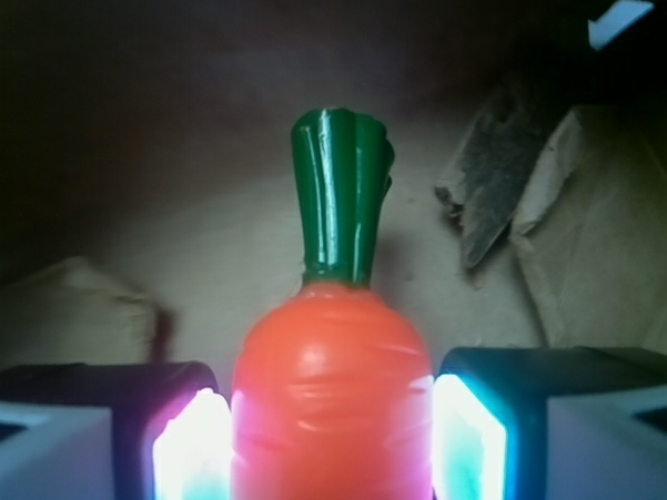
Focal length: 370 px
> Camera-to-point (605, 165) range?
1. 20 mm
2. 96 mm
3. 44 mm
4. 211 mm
2
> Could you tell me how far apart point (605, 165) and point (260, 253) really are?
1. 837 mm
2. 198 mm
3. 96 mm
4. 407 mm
3
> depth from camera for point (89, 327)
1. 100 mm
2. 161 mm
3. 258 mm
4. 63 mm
1
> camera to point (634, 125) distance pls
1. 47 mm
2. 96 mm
2
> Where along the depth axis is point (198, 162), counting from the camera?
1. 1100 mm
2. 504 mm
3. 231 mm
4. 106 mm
4
